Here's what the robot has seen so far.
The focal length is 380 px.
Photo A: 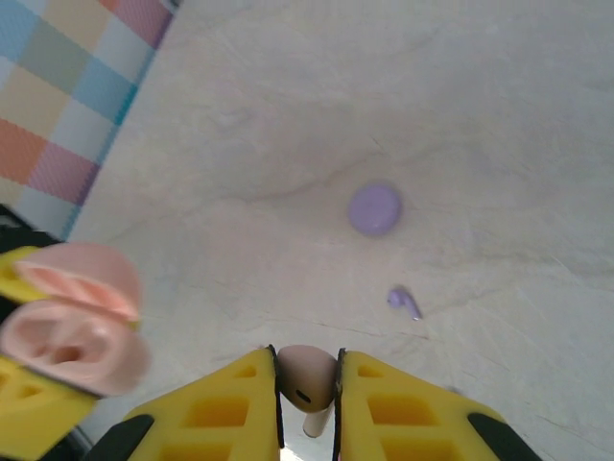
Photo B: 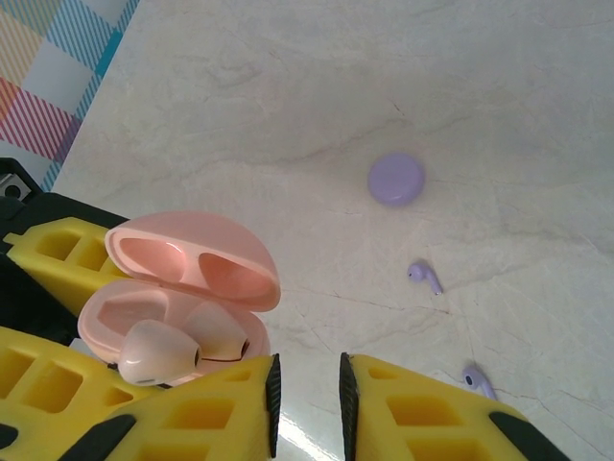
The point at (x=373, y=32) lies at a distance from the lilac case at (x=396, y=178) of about 0.184 meters.
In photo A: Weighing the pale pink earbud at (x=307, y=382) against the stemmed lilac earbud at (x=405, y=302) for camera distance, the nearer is the pale pink earbud.
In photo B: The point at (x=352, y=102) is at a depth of 0.397 meters.
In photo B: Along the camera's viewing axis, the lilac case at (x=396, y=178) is 0.334 meters out.
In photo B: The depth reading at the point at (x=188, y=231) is 0.093 meters.
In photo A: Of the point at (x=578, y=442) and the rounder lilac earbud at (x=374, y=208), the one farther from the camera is the rounder lilac earbud at (x=374, y=208).
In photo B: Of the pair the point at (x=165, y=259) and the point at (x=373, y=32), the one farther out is the point at (x=373, y=32).
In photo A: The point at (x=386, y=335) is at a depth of 0.325 meters.
